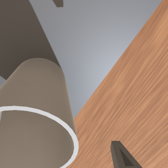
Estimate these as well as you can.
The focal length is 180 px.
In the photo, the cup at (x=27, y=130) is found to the left of the gripper.
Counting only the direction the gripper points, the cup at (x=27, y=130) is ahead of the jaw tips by 44 mm.
